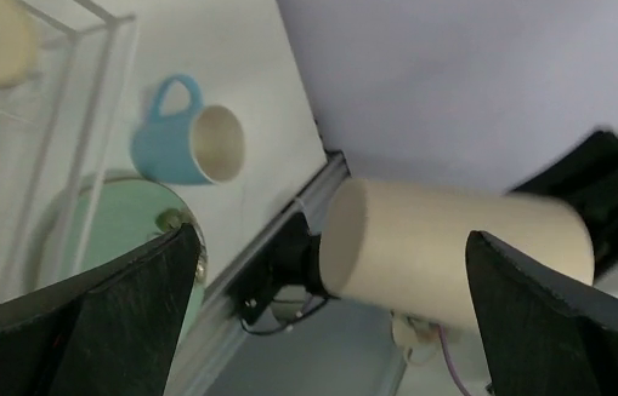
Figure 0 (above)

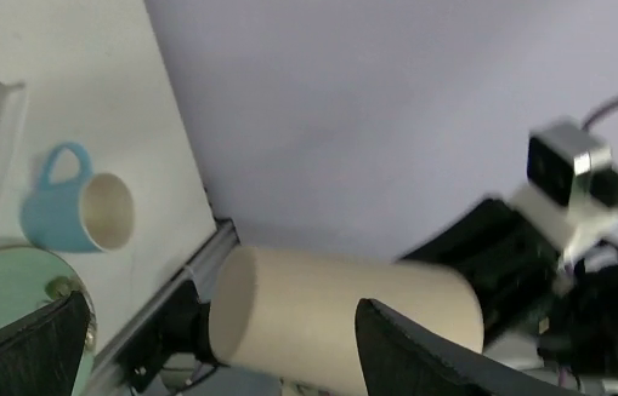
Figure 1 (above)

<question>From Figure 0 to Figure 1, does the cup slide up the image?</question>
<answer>no</answer>
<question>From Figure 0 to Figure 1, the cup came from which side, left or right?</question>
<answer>right</answer>
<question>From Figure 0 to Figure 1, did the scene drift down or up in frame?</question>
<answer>down</answer>
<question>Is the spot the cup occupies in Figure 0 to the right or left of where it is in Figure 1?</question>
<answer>right</answer>
